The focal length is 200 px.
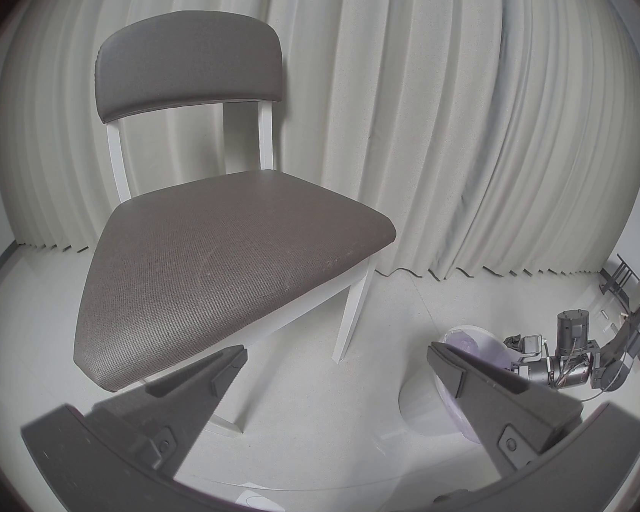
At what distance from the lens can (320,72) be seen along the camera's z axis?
1.404ft

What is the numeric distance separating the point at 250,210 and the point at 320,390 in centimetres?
47.7

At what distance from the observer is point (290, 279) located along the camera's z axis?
166 millimetres

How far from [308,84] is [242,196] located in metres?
0.410

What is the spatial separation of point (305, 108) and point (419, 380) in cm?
74.8

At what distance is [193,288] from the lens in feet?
0.442

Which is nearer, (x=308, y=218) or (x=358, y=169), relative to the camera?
(x=308, y=218)

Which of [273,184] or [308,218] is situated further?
[273,184]

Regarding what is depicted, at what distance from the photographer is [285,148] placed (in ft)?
1.668

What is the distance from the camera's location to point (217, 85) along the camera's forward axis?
0.937ft

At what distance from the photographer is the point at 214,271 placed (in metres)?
0.151

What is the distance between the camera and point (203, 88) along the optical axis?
275 millimetres

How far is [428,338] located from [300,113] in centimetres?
82.4

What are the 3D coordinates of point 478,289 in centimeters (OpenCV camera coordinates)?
(78.9, 17.2, 79.7)

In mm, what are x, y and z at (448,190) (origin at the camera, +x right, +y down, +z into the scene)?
(462, -237, 602)

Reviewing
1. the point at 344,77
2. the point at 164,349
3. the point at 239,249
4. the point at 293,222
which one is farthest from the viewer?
the point at 344,77

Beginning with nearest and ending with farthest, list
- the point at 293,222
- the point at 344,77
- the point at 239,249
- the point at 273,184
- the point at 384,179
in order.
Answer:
1. the point at 239,249
2. the point at 293,222
3. the point at 273,184
4. the point at 344,77
5. the point at 384,179

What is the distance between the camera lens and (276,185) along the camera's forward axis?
343 mm

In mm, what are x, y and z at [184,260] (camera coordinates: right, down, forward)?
(-121, 4, 156)

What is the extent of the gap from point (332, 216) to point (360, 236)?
0.165ft

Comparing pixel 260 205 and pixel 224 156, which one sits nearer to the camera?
pixel 260 205

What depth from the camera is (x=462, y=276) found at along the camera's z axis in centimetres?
87.3

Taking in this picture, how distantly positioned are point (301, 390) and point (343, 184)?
629mm
